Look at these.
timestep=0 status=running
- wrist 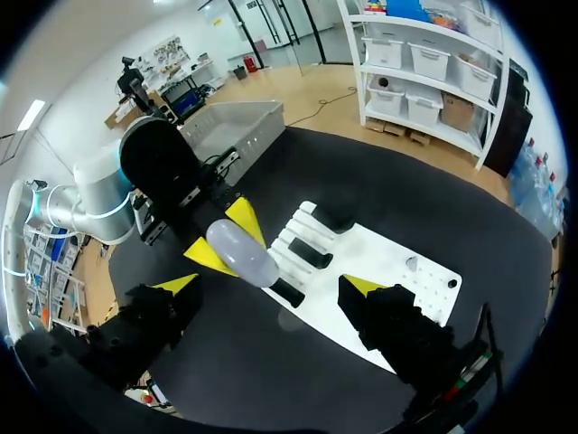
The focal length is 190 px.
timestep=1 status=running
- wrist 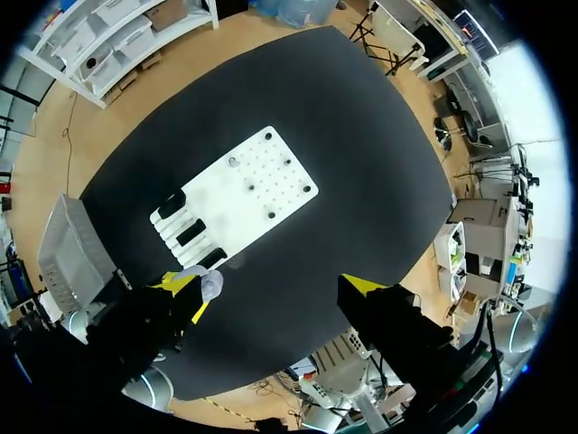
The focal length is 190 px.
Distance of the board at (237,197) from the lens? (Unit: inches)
13.2 inches

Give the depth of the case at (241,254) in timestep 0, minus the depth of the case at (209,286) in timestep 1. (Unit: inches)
-2.5 inches

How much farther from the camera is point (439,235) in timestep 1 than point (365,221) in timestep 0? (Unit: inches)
36.8 inches

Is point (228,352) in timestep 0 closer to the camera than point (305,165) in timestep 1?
yes

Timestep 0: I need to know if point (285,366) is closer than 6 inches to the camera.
no

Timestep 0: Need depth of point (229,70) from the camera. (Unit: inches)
144.8 inches

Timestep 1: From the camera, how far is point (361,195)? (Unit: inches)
14.6 inches

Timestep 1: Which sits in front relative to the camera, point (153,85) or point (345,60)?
point (345,60)

